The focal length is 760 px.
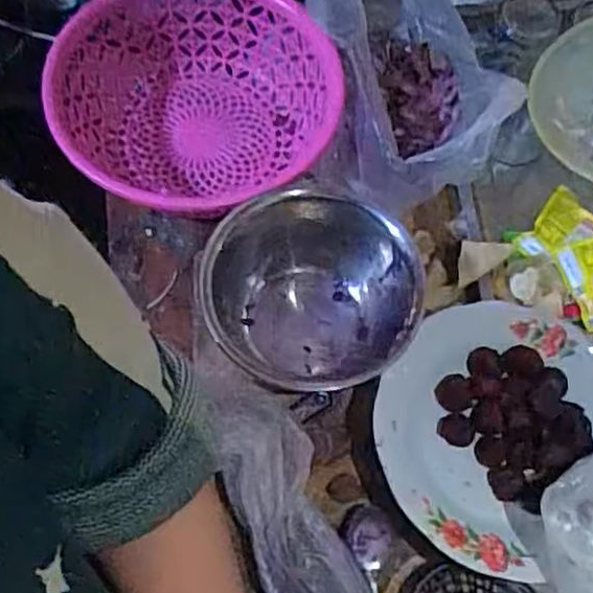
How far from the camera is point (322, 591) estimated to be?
519 millimetres

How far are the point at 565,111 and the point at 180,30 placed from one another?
389 mm

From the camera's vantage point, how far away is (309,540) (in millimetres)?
527

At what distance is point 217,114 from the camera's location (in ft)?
2.615

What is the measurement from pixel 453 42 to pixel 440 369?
1.118 ft

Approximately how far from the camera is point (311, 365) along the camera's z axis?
66.0 centimetres

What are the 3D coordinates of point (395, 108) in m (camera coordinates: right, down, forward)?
(0.095, -0.180, 0.727)

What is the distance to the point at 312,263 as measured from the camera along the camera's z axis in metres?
0.667

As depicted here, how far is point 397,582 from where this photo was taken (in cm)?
58.5

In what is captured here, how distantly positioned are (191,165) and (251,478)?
336 millimetres

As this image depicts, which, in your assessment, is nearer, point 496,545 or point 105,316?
point 105,316

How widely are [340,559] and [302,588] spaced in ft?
0.123

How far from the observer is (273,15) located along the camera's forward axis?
0.758 metres

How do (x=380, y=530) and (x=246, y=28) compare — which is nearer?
(x=380, y=530)

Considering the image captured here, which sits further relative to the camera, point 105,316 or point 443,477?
point 443,477

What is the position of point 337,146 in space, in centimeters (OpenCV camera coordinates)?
(3.9, -14.1, 71.8)

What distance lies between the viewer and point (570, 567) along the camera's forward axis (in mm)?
479

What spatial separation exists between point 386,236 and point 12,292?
39.6 centimetres

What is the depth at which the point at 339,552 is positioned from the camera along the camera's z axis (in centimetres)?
54.9

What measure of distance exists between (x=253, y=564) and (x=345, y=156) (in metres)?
0.373

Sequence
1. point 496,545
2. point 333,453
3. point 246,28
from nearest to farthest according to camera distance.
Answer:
point 496,545, point 333,453, point 246,28

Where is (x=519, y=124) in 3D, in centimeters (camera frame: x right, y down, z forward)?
(22.6, -17.4, 77.1)

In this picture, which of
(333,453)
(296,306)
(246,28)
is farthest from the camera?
(246,28)
